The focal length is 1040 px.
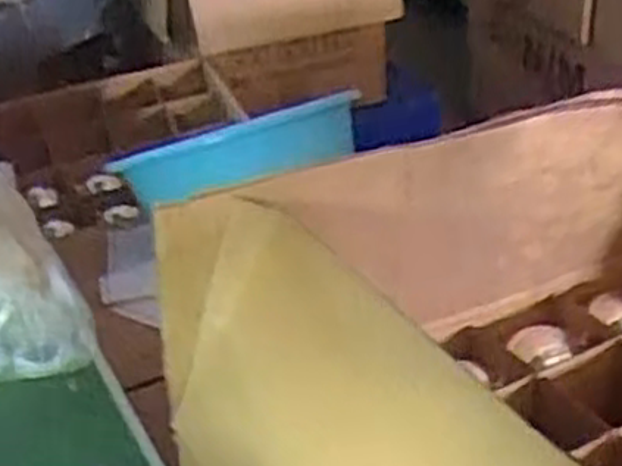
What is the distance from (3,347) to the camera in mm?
1071

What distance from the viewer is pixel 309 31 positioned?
2158 mm

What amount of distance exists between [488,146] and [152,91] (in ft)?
4.229

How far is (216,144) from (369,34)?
1013 millimetres

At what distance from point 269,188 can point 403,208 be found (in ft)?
0.473

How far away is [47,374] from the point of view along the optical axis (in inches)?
42.41

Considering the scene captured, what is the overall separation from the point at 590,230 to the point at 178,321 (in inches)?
17.77

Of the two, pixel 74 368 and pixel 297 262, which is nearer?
pixel 297 262

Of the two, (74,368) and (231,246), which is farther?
(74,368)

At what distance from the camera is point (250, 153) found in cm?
142.0

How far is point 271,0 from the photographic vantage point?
2.093 m

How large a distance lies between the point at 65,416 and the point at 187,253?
0.320m

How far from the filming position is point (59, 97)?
6.790 ft

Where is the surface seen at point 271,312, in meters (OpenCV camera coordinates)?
(-0.032, 0.066, 0.867)

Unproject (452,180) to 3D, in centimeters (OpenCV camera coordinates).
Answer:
(12.6, -4.6, 92.3)

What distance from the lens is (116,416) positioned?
106.4 cm

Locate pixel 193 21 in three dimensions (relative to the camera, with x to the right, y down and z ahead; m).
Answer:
(-0.229, -0.419, 2.173)

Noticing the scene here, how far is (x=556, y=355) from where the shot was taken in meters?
1.040

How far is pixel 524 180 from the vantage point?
96.0 cm

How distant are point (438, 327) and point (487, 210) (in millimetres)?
147
